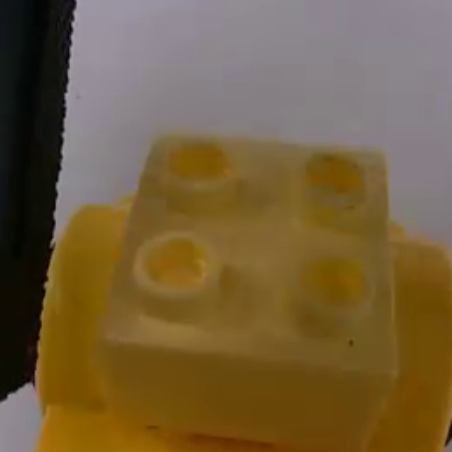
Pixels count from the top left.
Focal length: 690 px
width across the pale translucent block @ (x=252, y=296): 3 cm
